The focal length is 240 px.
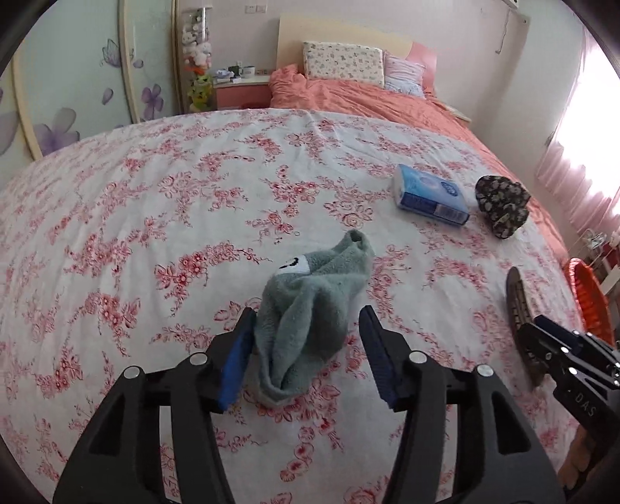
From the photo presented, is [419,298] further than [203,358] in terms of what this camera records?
Yes

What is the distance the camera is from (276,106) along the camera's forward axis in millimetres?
1121

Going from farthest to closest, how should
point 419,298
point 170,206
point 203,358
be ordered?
1. point 170,206
2. point 419,298
3. point 203,358

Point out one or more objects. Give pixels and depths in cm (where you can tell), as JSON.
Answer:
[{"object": "sole", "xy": [517, 302]}, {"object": "flowered sheet", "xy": [154, 232], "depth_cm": 15.6}, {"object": "crumpled grey-green sock", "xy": [305, 279], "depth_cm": 10.3}]

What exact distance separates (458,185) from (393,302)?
0.693 feet

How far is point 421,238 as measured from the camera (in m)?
0.184

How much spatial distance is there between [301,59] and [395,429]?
7.171ft

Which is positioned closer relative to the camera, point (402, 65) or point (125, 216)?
point (125, 216)

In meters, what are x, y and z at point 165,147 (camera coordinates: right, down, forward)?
(-0.179, -0.132, 0.237)

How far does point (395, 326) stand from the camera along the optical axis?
135 mm

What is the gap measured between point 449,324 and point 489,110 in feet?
11.293

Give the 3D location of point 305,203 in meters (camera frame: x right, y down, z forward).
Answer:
(-0.003, -0.041, 0.192)

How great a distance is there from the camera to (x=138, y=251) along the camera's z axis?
14.4 cm

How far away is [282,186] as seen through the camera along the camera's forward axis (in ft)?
0.664

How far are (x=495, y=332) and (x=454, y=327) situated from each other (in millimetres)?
45

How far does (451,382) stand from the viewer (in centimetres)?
6.4

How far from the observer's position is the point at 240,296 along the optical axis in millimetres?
136

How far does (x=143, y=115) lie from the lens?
1.104 meters
